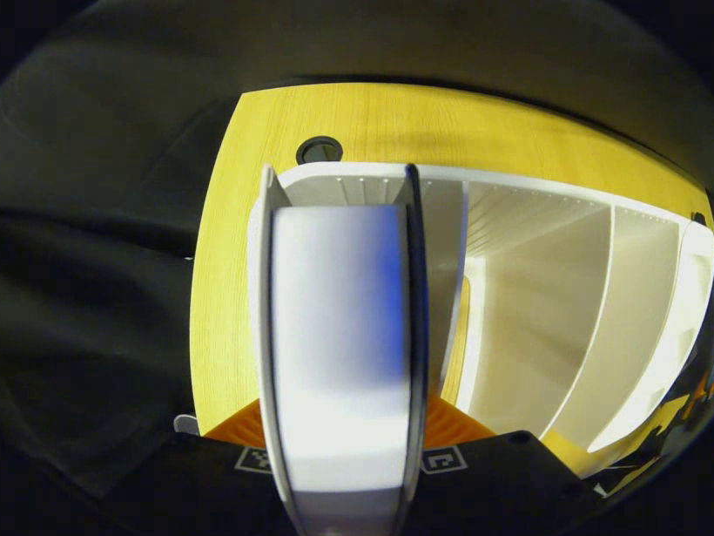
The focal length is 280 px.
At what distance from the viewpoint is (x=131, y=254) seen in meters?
0.416

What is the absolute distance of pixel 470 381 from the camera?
304 mm

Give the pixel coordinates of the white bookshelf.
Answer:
[575,293]

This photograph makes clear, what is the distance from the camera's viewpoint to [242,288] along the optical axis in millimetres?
305

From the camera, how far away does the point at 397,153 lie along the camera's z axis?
0.977 ft

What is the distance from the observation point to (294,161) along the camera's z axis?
12.01 inches

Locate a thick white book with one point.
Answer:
(336, 336)

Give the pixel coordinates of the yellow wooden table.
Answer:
(218,293)

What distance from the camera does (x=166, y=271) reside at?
0.513 m
